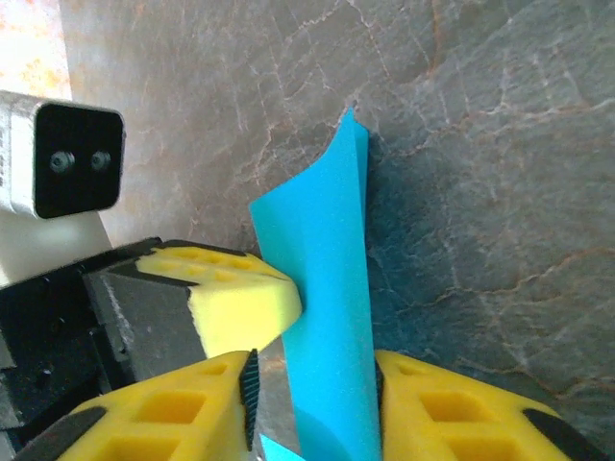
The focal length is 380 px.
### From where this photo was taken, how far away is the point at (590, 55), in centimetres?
About 6.9 centimetres.

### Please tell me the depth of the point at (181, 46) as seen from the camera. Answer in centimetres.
About 21.7 centimetres.

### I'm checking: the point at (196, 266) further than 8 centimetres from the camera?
Yes.

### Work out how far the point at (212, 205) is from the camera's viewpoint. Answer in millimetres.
About 208 millimetres.

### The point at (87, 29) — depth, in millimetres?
About 413 millimetres.

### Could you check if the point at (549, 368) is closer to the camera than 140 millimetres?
Yes.

